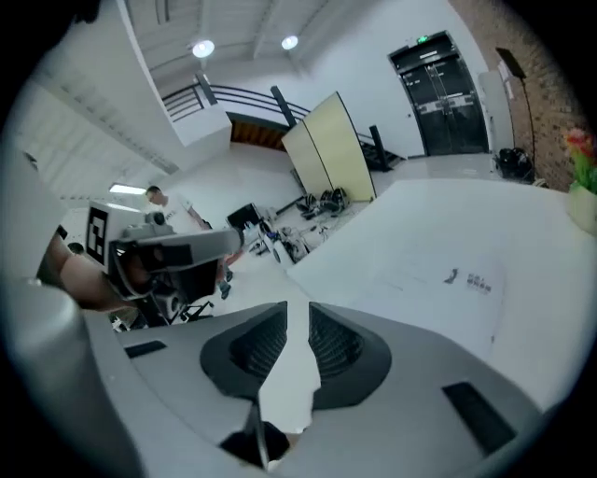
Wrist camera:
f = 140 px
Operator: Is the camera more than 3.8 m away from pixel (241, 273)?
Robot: no
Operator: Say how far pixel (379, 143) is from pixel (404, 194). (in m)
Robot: 3.90 m
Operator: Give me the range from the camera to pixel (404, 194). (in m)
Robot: 0.41 m
